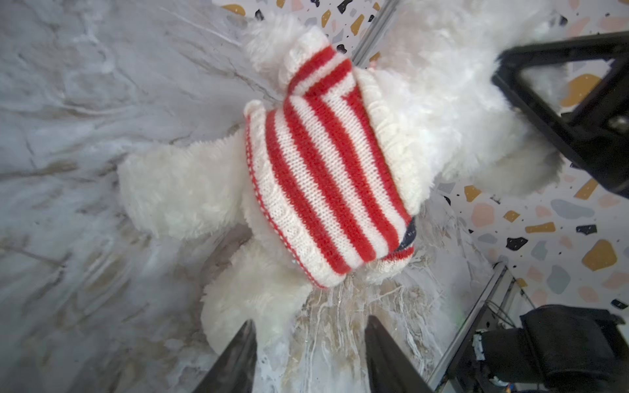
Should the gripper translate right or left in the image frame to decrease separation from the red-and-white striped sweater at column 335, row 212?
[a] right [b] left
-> [a]
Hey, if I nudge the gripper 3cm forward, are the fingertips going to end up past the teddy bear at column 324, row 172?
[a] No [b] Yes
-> [a]
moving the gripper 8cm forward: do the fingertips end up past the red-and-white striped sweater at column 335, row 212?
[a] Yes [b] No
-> [a]
